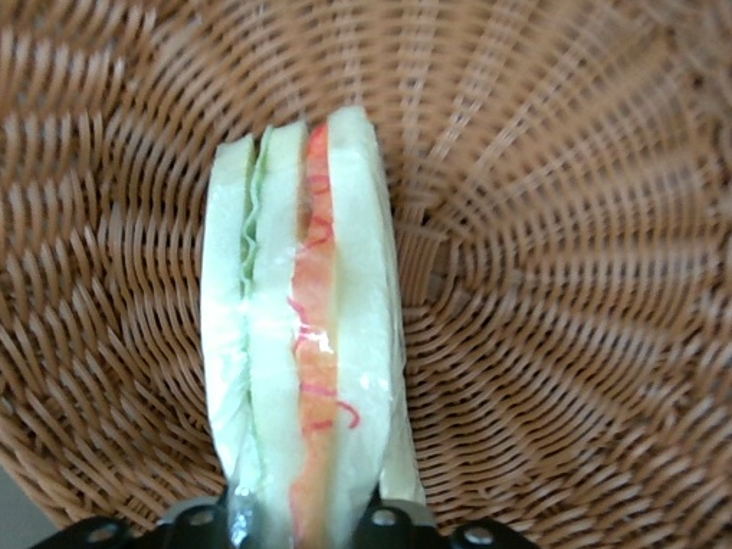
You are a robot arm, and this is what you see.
pixel of the sandwich: x=308, y=377
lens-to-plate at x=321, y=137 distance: no plate in view
